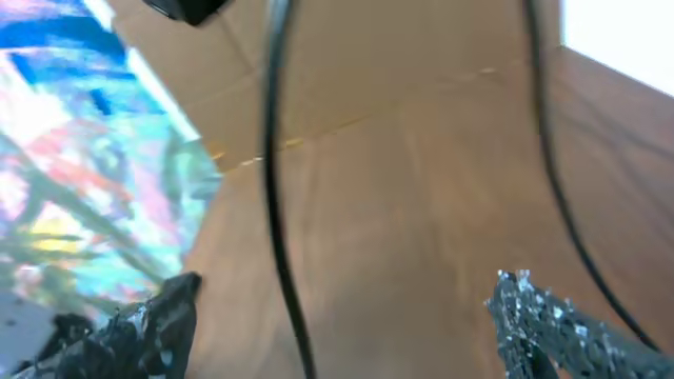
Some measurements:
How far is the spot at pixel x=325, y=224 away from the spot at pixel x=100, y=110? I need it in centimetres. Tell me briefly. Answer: Roughly 63.1 cm.
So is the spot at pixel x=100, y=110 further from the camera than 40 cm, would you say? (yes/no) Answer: yes
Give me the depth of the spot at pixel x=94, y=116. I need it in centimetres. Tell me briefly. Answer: I'd say 79.9 cm.
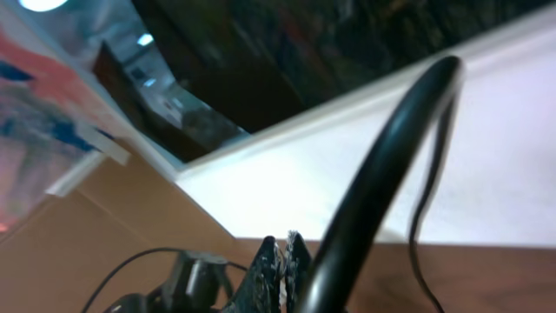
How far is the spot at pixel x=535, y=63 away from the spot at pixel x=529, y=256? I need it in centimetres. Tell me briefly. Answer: Roughly 35.3 cm.
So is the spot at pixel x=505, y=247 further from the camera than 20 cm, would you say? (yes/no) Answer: yes
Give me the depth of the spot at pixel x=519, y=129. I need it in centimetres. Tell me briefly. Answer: I'd say 37.0 cm.
